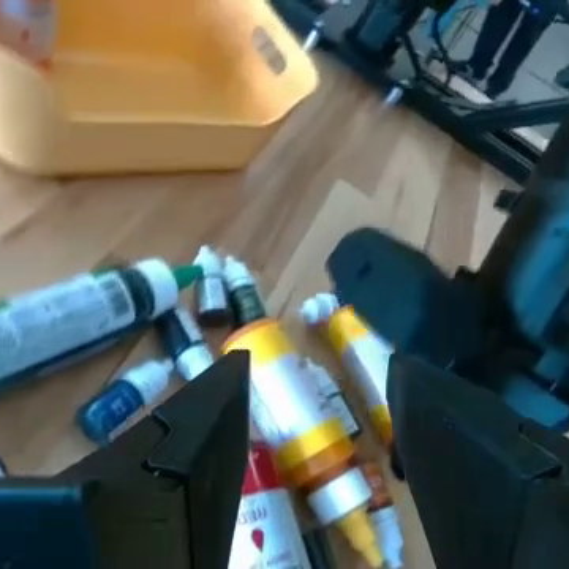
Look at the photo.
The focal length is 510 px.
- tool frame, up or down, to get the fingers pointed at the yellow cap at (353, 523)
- Down.
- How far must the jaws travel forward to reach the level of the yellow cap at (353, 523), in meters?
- Roughly 0.082m.
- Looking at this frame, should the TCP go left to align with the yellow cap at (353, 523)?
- No.
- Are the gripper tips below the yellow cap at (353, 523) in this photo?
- No.
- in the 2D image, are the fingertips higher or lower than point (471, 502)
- Higher.
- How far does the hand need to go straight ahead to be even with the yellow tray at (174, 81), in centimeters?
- Roughly 34.1cm.
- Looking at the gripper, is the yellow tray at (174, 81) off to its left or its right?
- Left.
